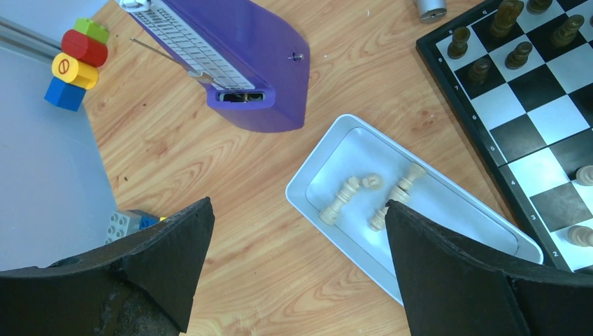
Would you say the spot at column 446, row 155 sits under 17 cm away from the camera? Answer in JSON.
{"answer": false}
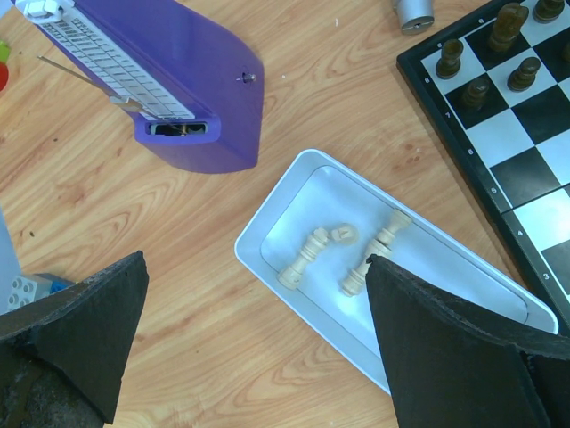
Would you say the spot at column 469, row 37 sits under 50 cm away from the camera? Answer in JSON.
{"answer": true}
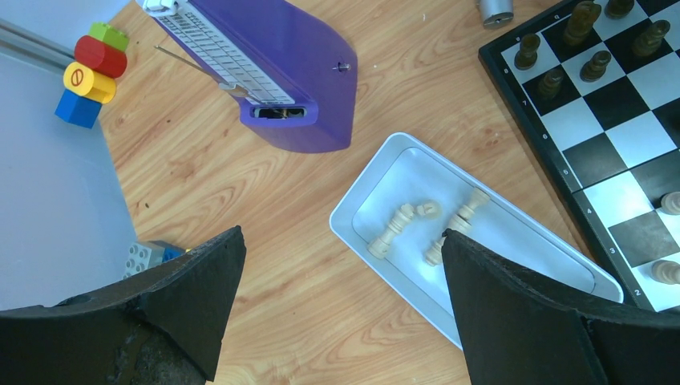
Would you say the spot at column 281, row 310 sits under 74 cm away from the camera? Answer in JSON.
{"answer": true}
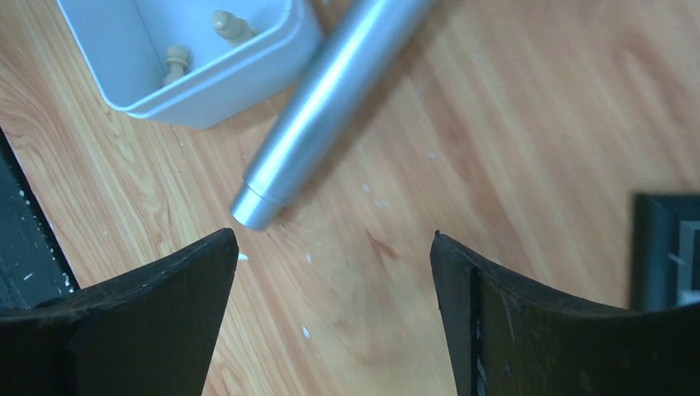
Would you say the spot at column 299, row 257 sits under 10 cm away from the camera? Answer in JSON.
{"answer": false}
